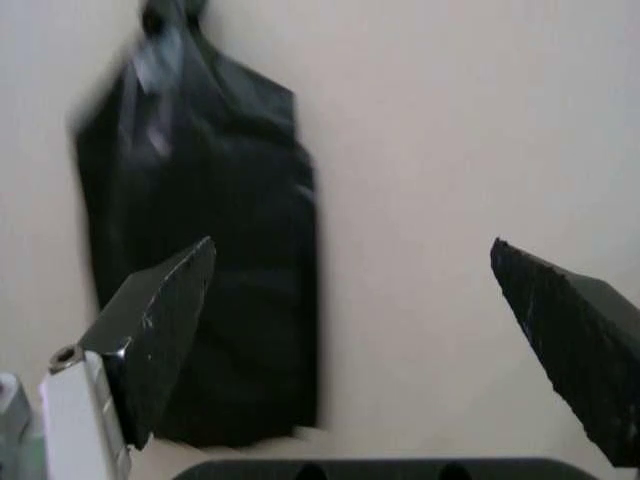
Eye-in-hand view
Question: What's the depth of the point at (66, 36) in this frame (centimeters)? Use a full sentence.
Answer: The estimated depth of the point at (66, 36) from the camera is 38.5 centimeters.

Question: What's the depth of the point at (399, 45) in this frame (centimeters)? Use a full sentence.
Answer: The estimated depth of the point at (399, 45) from the camera is 34.3 centimeters.

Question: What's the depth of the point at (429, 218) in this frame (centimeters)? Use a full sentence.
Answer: The estimated depth of the point at (429, 218) from the camera is 37.7 centimeters.

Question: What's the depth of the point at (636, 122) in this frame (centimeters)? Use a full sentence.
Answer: The estimated depth of the point at (636, 122) from the camera is 33.1 centimeters.

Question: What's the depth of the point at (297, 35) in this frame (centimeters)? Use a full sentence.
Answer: The estimated depth of the point at (297, 35) from the camera is 35.3 centimeters.

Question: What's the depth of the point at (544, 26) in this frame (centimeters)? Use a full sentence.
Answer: The estimated depth of the point at (544, 26) from the camera is 32.3 centimeters.

